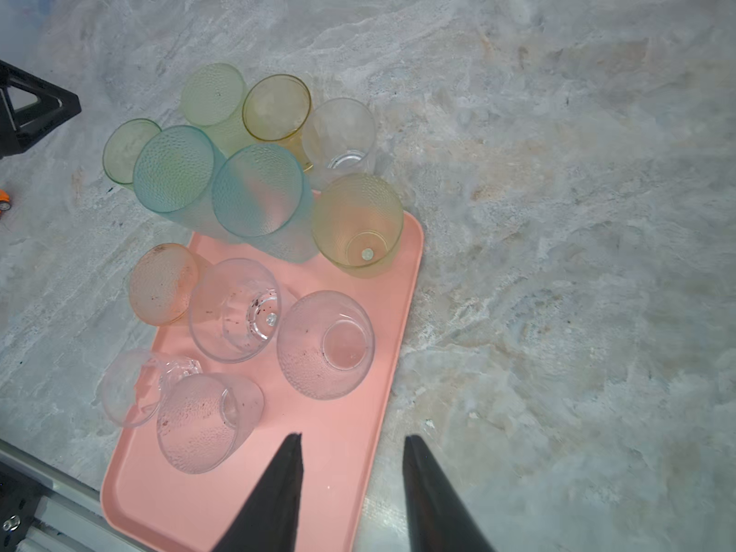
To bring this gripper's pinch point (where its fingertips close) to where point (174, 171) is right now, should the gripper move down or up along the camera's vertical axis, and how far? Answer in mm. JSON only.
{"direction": "up", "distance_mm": 136}

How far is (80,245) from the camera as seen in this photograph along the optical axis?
39.4 centimetres

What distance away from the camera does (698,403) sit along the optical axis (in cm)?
29.5

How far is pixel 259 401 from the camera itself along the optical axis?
0.311 metres

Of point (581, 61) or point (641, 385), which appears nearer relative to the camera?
point (641, 385)

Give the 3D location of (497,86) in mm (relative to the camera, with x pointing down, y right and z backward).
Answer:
(-213, 154, -380)

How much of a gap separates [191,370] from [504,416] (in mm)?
331

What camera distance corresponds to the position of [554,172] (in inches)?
13.84

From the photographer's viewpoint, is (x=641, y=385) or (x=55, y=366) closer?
(x=641, y=385)

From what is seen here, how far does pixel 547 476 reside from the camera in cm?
29.4

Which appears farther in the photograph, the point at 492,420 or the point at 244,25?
the point at 244,25

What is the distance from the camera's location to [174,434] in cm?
25.2

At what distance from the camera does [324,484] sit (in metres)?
0.306

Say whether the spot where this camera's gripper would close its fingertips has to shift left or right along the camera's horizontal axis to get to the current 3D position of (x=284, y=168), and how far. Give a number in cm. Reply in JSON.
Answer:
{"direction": "left", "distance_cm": 6.4}

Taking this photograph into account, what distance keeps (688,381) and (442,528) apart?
368mm

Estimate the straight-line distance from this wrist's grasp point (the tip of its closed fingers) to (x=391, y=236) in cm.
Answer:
17.6

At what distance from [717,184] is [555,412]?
10.80 inches

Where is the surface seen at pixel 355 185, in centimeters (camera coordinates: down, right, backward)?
(-7.1, -1.2, -26.2)

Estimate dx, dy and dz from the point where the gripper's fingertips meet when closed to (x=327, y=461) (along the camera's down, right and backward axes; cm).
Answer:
(12.3, -3.6, -21.5)

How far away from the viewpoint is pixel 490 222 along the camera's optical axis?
34.7 centimetres

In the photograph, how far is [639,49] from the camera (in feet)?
1.215

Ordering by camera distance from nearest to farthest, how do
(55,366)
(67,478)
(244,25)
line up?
(67,478)
(55,366)
(244,25)

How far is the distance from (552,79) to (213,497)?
574 mm

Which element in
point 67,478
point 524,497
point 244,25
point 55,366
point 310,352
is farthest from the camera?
point 244,25

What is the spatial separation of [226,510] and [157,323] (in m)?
0.192

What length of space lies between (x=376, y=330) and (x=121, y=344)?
309 millimetres

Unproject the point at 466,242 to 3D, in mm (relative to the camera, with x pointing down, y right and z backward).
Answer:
(-34, 106, -345)
